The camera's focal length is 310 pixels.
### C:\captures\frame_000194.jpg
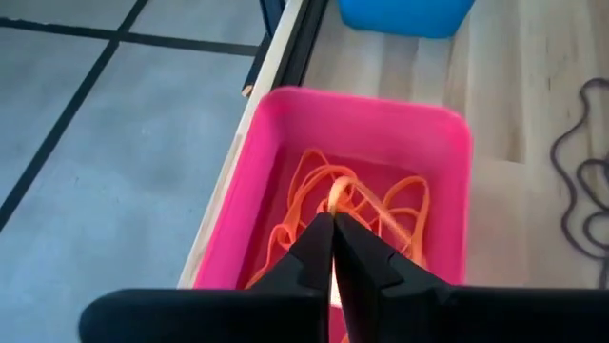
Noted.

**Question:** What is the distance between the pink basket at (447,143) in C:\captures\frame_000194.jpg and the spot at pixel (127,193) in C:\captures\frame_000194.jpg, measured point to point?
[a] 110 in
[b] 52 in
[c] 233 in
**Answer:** [b] 52 in

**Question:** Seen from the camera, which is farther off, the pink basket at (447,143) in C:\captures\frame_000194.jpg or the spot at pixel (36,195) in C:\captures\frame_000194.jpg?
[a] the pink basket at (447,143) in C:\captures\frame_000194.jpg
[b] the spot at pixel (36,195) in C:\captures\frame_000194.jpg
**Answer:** [b] the spot at pixel (36,195) in C:\captures\frame_000194.jpg

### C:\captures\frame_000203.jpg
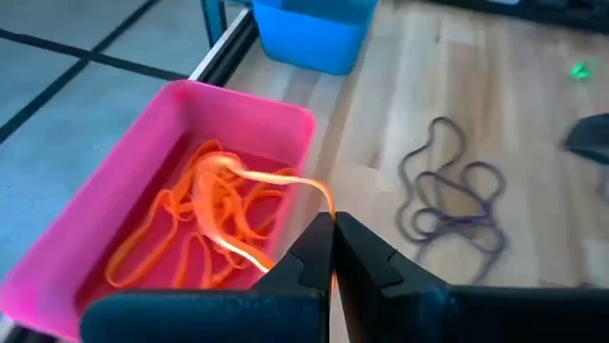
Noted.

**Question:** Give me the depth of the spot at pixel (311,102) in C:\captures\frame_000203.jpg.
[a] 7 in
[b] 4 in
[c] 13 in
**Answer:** [c] 13 in

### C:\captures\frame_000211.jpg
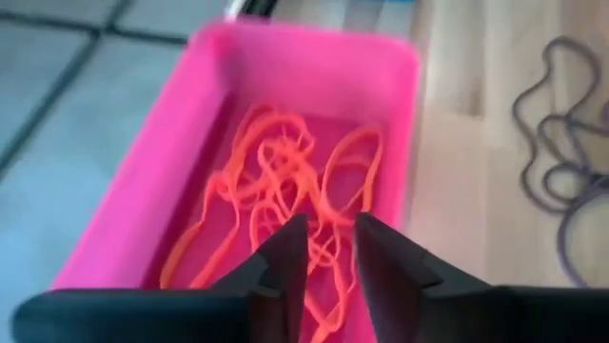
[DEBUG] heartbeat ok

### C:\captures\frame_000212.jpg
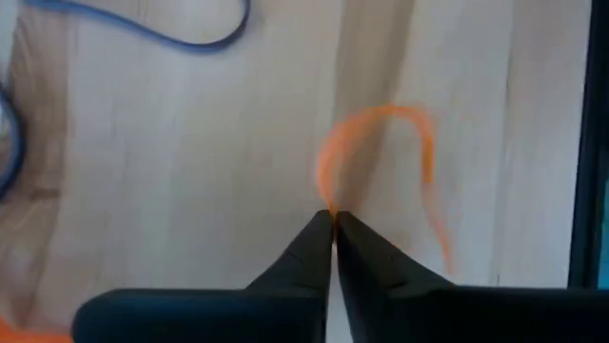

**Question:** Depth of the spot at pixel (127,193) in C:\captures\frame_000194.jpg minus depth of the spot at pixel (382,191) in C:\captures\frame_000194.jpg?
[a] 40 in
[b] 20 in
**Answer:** [a] 40 in

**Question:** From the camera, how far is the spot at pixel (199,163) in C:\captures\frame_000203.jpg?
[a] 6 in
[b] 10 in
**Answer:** [b] 10 in

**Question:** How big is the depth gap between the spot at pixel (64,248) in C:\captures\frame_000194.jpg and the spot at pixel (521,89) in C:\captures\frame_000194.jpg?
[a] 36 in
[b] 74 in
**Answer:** [a] 36 in

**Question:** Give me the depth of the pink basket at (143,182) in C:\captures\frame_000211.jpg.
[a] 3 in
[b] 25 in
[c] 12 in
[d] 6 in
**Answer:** [d] 6 in

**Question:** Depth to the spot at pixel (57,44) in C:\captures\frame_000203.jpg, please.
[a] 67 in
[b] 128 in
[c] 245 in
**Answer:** [a] 67 in

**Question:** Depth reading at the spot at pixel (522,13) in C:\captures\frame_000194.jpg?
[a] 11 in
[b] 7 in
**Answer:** [a] 11 in

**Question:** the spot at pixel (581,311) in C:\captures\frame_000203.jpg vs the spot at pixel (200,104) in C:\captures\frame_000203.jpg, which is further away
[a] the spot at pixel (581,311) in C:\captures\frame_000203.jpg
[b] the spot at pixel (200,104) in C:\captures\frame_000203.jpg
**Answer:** [b] the spot at pixel (200,104) in C:\captures\frame_000203.jpg

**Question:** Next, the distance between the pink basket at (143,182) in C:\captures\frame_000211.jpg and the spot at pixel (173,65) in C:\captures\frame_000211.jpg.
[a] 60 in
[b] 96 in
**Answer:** [a] 60 in

